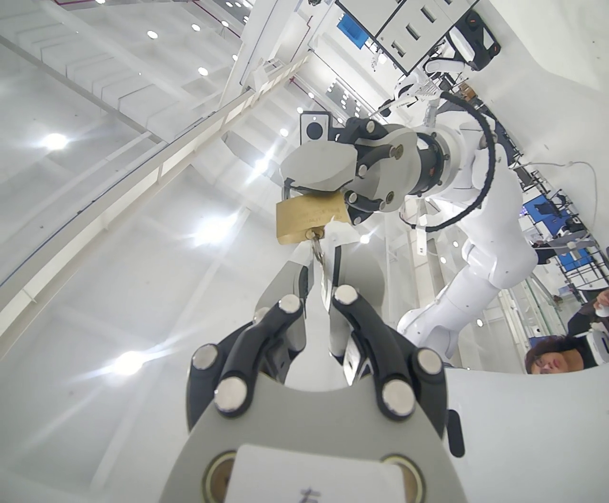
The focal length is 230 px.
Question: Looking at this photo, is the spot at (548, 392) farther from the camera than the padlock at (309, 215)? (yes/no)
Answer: yes

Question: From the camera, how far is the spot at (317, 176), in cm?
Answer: The spot at (317, 176) sits about 14.6 centimetres away.

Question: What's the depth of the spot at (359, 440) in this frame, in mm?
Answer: 61 millimetres, roughly.

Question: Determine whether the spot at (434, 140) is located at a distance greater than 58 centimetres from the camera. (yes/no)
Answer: no

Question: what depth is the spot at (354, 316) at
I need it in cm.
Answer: That's 7.8 centimetres.

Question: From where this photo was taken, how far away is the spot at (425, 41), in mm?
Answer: 1719 millimetres.

